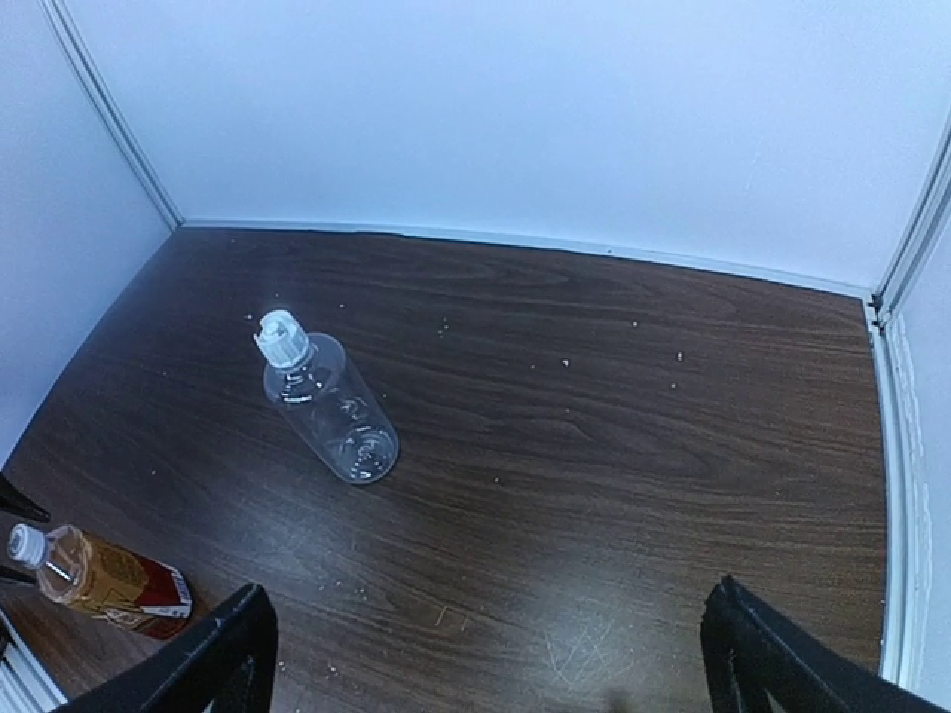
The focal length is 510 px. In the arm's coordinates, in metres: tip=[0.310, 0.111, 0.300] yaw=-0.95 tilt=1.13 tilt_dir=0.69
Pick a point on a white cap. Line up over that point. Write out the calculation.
White cap: at (283, 340)
Going straight down, the gripper lands at: (557, 684)
Gap right in the image ~ -0.151 m
Gap up in the image ~ 0.193 m
Image right, in the arm's axes = (cos(yaw), sin(yaw)) = (cos(-0.95), sin(-0.95)) = (0.582, -0.813)
Image up, in the arm's axes = (-sin(yaw), cos(yaw)) = (0.813, 0.582)
Move = gap right * image right + gap up * image up = -0.151 * (0.582, -0.813) + 0.193 * (0.813, 0.582) = (0.069, 0.235) m
New position = tip + move = (0.310, 0.111) + (0.069, 0.235) = (0.379, 0.346) m
Length of the move = sqrt(0.069**2 + 0.235**2) = 0.245 m
Lined up before the move (within 0.02 m)? 0.245 >= 0.02, so no
